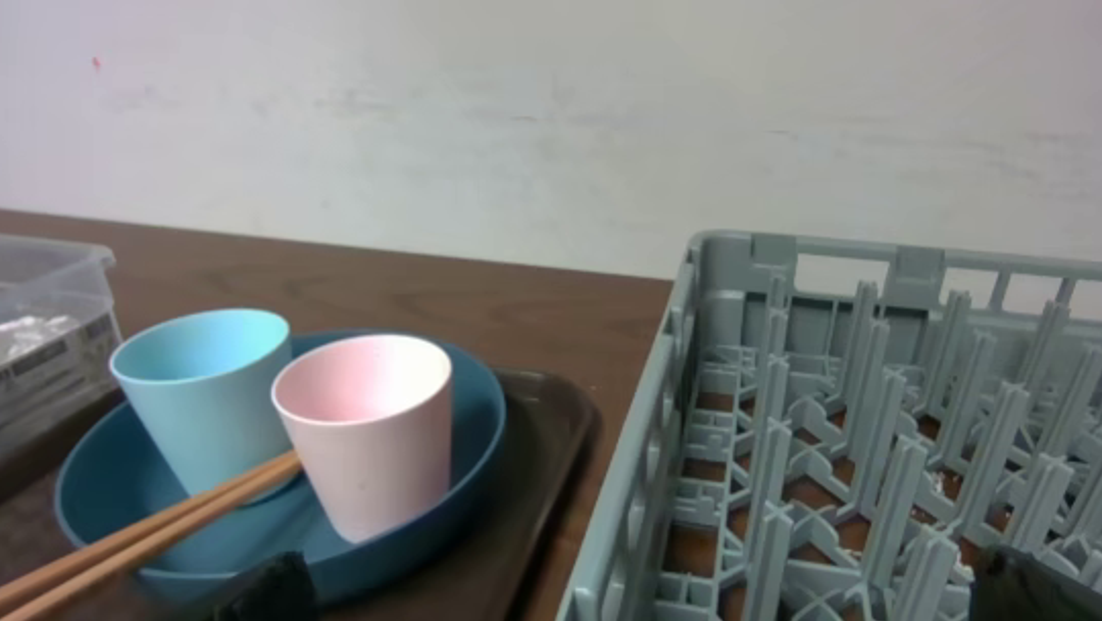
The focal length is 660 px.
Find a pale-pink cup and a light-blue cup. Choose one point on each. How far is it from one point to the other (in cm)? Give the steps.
Pale-pink cup: pixel (364, 391), depth ≈ 32.4 cm
Light-blue cup: pixel (192, 401), depth ≈ 28.9 cm
Offset in the image plane ≈ 6.2 cm
Depth offset = 32.4 - 28.9 = 3.5 cm
Straight-line distance = √(offset in the image plane² + depth offset²) = √(6.2² + 3.5²) = 7.1 cm
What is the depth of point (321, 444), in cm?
27.1
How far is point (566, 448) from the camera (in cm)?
40.0
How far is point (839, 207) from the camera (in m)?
0.562
